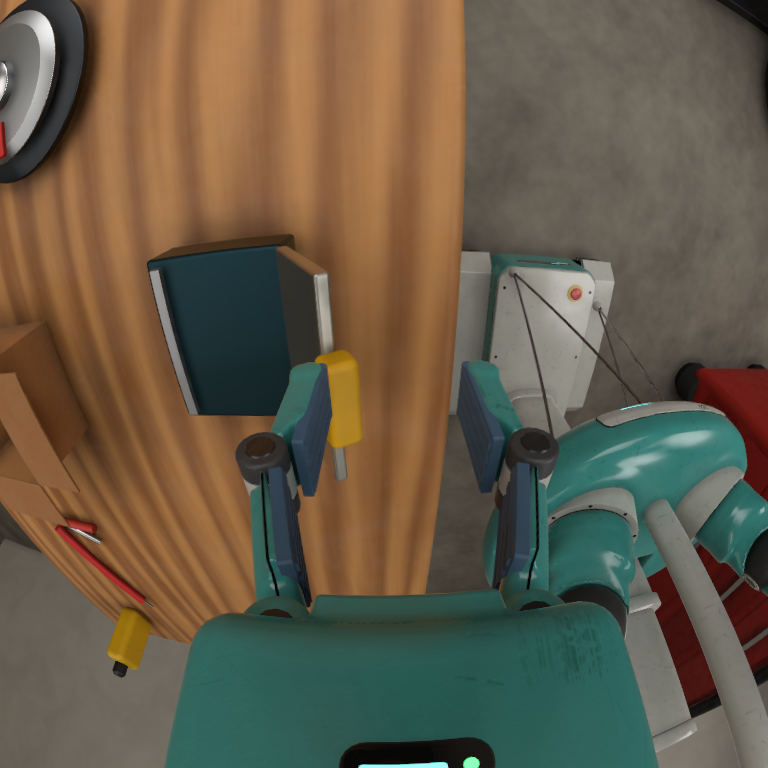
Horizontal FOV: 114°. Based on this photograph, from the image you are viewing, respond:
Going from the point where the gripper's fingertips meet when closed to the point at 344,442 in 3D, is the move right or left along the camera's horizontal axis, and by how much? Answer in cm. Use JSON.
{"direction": "left", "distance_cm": 2.4}

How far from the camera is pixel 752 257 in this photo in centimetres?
102.3

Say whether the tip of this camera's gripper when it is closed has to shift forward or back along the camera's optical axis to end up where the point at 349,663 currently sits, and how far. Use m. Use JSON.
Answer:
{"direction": "back", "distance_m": 0.093}

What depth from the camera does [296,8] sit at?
0.164 m

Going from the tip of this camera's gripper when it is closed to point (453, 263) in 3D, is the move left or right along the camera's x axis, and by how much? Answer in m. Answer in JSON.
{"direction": "right", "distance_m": 0.047}

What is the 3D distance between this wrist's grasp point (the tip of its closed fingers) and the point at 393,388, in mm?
190

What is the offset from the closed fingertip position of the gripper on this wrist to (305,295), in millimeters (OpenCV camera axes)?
(-42, -51, 43)

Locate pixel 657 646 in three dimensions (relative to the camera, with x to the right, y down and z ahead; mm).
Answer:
(473, 454, 436)

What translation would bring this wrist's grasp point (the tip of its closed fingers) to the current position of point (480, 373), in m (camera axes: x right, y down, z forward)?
(0.029, -0.013, -0.006)

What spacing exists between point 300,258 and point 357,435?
9.5 centimetres

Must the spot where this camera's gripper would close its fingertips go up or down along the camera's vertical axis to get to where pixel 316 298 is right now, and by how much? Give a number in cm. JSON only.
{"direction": "up", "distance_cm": 4.7}

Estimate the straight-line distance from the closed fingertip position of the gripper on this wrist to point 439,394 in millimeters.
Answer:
198

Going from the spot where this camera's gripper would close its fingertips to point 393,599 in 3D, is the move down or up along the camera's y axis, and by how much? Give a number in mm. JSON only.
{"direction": "down", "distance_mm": 27}

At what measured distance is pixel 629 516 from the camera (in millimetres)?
429

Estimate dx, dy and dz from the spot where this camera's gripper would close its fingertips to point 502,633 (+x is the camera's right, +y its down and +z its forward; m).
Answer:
(0.013, 0.028, -0.090)

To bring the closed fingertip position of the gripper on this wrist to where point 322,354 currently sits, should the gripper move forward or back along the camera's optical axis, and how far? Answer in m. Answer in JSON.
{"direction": "forward", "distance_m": 0.045}

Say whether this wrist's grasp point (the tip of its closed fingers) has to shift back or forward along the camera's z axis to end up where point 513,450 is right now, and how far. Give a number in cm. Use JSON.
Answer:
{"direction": "back", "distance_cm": 3.7}

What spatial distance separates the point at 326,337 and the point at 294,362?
73 mm

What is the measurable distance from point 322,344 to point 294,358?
0.068 metres

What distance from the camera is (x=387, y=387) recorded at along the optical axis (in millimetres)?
326
